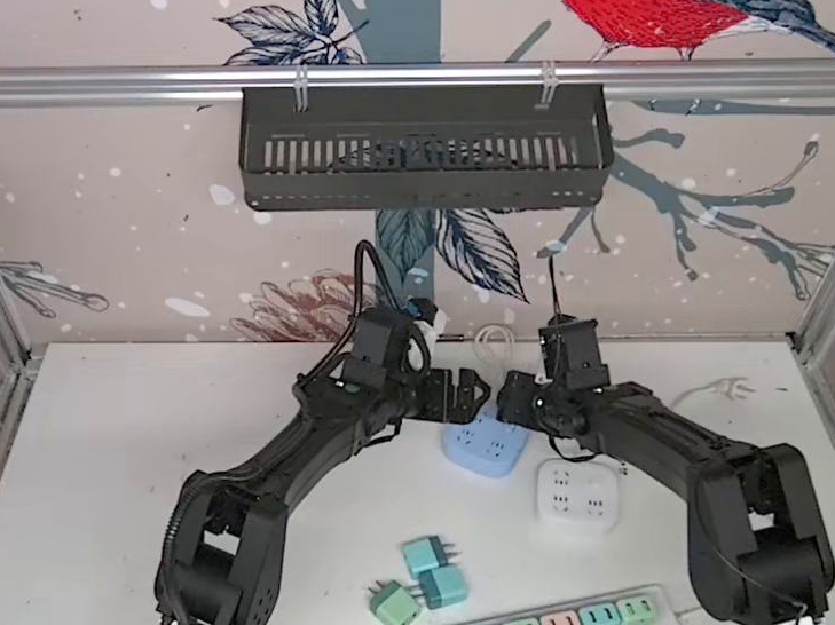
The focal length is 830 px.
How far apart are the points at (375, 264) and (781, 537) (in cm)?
52.8
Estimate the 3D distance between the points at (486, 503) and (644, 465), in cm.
33.0
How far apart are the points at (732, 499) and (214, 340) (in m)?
0.83
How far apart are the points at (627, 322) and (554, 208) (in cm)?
24.2
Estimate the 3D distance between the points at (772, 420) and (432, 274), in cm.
51.3
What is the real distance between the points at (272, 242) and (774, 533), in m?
0.74
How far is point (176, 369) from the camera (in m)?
1.22
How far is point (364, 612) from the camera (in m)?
0.96
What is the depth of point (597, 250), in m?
1.16
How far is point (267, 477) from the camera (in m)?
0.72
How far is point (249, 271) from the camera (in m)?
1.18
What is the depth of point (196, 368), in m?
1.24
